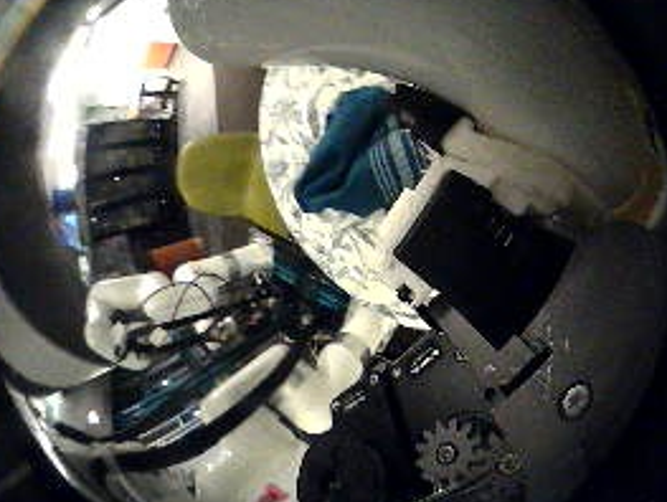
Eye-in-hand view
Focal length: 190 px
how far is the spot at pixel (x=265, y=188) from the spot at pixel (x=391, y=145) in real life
My estimate is 37.8 inches.
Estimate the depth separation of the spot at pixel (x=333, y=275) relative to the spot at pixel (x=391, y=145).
I'd say 10.9 inches.
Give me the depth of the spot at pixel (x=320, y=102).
It's roughly 13.9 inches from the lens.
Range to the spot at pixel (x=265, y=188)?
Its depth is about 39.9 inches.
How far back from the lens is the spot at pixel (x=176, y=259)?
Depth: 88.5 inches.
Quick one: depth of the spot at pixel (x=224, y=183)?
Its depth is about 36.6 inches.
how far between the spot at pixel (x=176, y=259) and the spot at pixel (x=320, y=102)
roughly 115.9 inches
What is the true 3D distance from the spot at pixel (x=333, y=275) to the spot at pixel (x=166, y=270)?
Best guess: 110.9 inches.
